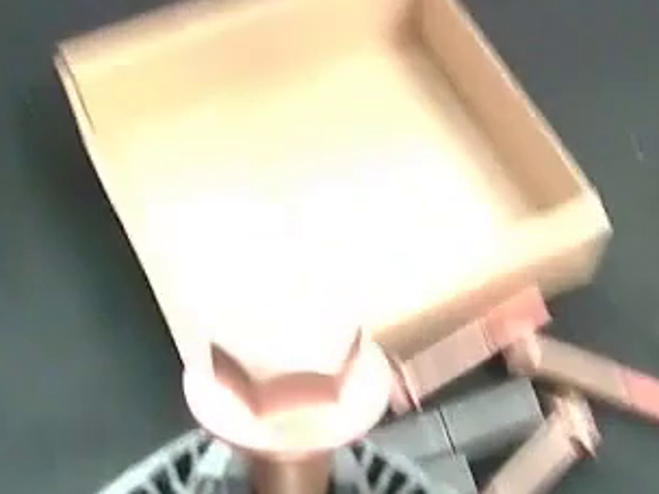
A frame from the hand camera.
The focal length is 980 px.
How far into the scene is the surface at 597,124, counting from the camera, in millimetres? 469
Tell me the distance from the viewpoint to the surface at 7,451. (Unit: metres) 0.394
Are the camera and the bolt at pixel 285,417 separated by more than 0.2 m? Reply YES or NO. NO
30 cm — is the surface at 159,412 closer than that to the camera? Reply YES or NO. NO
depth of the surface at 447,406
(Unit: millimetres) 379
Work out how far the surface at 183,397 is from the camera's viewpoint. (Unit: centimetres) 40.1
